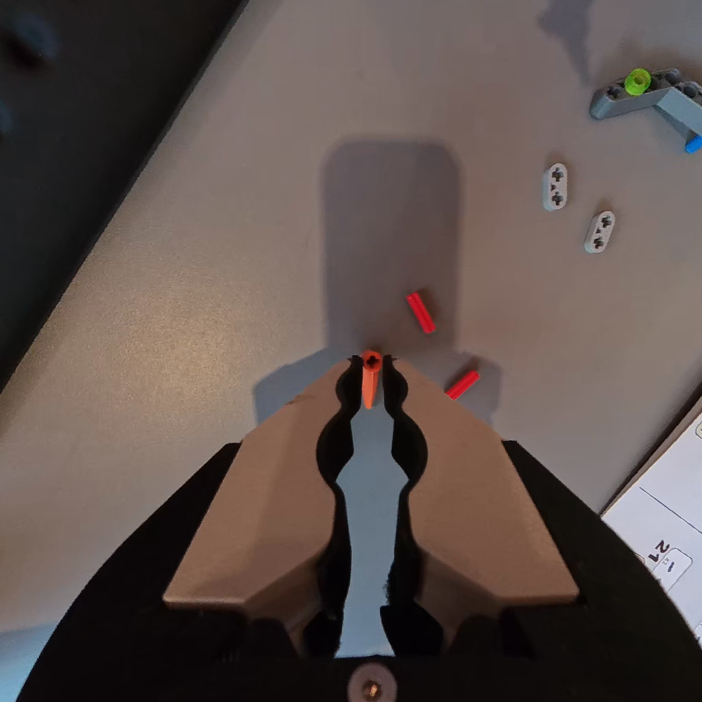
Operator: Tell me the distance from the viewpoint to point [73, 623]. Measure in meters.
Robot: approximately 0.059 meters
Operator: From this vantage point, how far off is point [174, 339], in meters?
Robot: approximately 0.150 meters
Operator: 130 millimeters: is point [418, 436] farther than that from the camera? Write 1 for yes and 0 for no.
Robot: 0
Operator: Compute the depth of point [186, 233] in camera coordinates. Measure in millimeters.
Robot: approximately 147 millimeters
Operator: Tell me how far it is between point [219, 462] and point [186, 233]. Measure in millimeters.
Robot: approximately 87 millimeters
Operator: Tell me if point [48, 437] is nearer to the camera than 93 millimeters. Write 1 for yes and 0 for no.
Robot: 0
